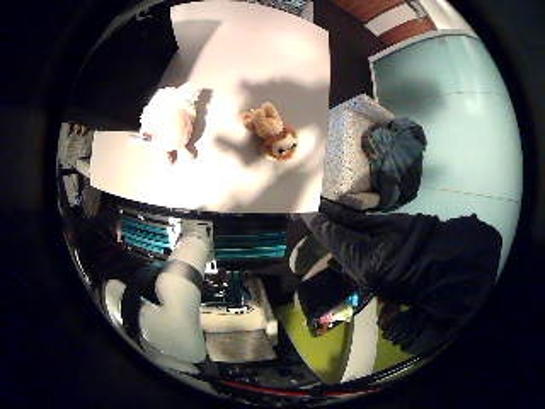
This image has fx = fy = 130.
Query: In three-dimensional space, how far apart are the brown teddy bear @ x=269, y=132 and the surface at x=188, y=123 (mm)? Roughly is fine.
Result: roughly 168 millimeters
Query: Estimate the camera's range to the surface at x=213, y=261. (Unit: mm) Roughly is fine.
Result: roughly 307 millimeters
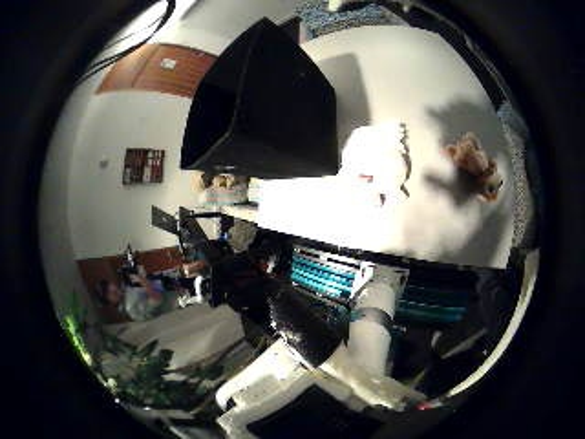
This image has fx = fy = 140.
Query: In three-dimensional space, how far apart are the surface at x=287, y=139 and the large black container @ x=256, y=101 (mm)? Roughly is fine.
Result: roughly 65 millimeters
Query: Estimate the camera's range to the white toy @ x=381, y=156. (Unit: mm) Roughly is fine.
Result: roughly 190 millimeters
